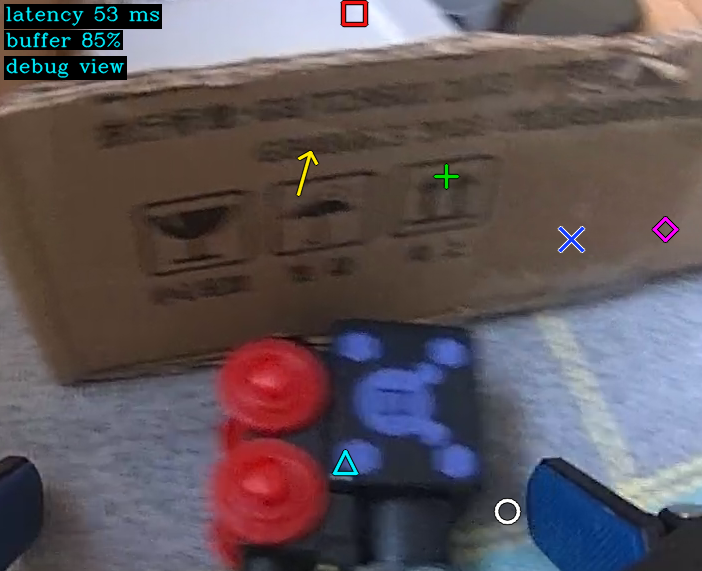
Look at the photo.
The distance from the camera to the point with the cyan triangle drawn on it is 0.12 m.
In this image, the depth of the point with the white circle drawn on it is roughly 0.15 m.
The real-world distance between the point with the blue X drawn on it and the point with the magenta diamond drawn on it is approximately 0.03 m.
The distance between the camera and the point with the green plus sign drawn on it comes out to 0.14 m.
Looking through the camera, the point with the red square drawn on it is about 0.17 m away.
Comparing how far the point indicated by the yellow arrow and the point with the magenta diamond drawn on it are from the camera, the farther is the point with the magenta diamond drawn on it.
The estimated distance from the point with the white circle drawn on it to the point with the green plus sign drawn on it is 0.07 m.
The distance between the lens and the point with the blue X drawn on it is 0.17 m.
